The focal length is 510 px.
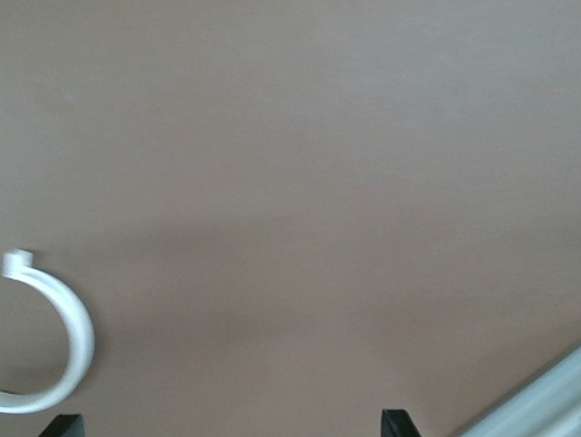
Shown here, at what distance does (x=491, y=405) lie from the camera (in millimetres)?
562

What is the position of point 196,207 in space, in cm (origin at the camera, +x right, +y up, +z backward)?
(-9.6, 1.1, -51.3)

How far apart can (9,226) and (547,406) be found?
592mm

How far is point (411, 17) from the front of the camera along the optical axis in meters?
0.49

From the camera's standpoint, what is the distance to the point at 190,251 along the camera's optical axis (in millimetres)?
521

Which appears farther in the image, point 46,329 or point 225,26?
point 46,329

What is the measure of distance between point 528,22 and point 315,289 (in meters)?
0.33

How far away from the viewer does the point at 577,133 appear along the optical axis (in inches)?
20.32

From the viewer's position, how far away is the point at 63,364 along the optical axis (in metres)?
0.54

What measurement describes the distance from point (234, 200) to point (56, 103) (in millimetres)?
201

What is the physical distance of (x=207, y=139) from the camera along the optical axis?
503 millimetres

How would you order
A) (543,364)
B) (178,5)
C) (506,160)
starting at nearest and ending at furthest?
(178,5) → (506,160) → (543,364)

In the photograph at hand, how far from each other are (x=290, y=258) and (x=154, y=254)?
0.14m

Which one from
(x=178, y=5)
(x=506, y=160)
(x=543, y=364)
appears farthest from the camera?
(x=543, y=364)

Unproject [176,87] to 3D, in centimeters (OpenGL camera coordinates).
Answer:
(-11.3, 12.8, -49.3)

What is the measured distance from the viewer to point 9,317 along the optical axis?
1.720ft

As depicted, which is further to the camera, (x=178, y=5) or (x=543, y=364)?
(x=543, y=364)

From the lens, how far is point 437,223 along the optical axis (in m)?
0.53

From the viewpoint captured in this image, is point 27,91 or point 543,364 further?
point 543,364

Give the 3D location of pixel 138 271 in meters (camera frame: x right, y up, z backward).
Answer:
(-0.160, -0.056, -0.522)

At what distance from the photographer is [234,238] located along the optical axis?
520mm

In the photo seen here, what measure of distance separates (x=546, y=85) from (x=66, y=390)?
1.928ft

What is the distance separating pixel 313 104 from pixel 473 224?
0.20m
